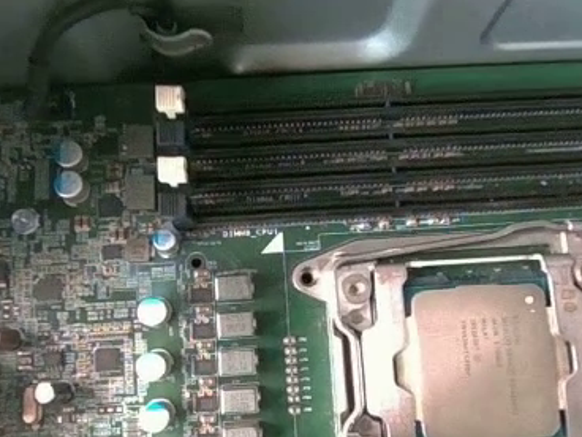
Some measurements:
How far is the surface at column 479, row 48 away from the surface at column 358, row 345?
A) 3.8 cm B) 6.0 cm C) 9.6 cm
C
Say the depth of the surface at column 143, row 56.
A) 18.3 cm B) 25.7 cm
A
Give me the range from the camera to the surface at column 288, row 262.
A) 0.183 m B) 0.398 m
A
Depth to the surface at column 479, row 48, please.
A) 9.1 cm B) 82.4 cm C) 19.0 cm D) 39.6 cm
C
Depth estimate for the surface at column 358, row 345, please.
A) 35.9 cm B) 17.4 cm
B
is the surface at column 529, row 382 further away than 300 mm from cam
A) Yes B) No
B
